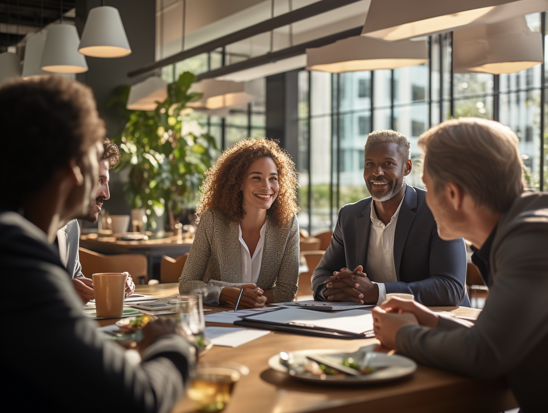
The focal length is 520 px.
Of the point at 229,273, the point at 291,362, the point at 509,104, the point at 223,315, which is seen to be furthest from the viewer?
the point at 509,104

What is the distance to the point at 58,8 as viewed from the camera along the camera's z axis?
9273 millimetres

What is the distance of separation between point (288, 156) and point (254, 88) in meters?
3.61

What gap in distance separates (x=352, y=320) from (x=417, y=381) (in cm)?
56

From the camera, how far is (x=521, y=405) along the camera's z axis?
4.01 feet

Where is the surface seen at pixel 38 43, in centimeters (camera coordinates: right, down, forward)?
(-241, -166, 534)

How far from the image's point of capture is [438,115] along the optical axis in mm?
8258

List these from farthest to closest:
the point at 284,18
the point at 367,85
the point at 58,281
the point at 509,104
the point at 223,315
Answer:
1. the point at 367,85
2. the point at 509,104
3. the point at 284,18
4. the point at 223,315
5. the point at 58,281

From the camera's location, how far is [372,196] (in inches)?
104

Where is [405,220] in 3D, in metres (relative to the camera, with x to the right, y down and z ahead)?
(0.61, 0.07, 2.43)

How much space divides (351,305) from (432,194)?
69 centimetres

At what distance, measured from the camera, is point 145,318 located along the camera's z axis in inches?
59.6

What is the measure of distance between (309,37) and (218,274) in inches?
330

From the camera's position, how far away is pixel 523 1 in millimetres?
1918

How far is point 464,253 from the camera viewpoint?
229 cm

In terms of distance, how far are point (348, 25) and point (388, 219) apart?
24.2 feet

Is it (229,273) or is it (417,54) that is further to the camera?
(417,54)

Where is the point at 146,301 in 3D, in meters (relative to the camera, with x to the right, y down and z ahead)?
(-0.51, 0.38, 2.07)

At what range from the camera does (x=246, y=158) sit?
2865 mm

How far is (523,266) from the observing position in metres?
1.19

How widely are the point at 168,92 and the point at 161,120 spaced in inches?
20.5

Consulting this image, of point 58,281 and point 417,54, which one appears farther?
point 417,54
